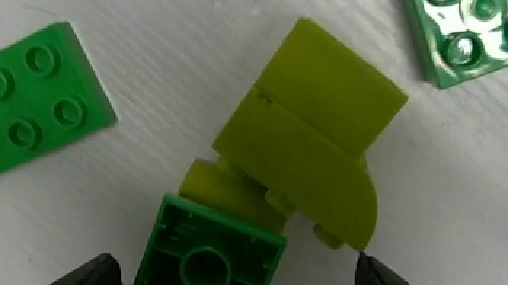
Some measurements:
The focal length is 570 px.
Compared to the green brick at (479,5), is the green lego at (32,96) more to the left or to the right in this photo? left
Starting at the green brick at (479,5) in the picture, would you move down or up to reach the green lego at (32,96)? down
